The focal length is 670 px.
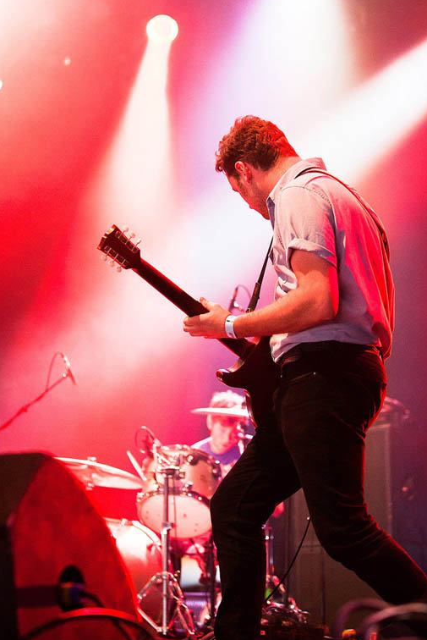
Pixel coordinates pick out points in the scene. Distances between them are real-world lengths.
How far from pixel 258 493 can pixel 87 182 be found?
231 inches

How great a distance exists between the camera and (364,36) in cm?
728

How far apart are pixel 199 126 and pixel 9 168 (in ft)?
7.25

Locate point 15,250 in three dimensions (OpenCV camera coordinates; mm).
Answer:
(-2280, -804, 7736)

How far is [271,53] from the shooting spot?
24.6 feet

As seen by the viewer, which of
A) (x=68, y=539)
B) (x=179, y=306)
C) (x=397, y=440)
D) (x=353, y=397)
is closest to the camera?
(x=68, y=539)

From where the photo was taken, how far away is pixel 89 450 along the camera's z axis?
7.98m

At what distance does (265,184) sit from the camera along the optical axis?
2.82 meters

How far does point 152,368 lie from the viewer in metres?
8.29

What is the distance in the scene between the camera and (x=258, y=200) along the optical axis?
2865mm

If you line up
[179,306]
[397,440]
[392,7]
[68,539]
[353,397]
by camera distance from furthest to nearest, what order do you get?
[392,7] → [397,440] → [179,306] → [353,397] → [68,539]

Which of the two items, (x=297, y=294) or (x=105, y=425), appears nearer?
(x=297, y=294)

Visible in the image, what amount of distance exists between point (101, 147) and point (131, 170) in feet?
1.41

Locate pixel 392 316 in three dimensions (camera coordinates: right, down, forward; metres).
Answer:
(0.70, -0.01, 2.62)

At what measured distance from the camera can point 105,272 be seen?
312 inches

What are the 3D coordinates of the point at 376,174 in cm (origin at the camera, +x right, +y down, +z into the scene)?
(181, -161, 746)

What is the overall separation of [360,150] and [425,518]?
4011 mm

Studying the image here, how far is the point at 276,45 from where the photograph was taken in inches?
295

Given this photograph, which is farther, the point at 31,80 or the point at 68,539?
the point at 31,80

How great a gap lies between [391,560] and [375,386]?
0.59 m

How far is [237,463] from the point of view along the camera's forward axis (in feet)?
8.66

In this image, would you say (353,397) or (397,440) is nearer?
(353,397)

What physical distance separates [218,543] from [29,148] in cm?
595
